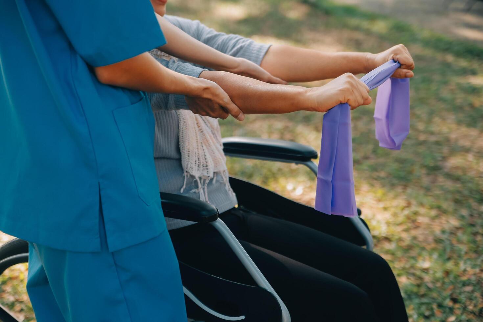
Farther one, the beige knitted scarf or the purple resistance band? The beige knitted scarf.
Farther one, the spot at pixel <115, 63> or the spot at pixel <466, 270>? The spot at pixel <466, 270>.
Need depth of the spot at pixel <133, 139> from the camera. 1.20 m.
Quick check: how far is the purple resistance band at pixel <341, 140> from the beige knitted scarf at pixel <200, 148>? 0.35 m.
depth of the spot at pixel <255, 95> 1.31 m.
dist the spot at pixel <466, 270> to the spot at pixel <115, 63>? 1.32 m.
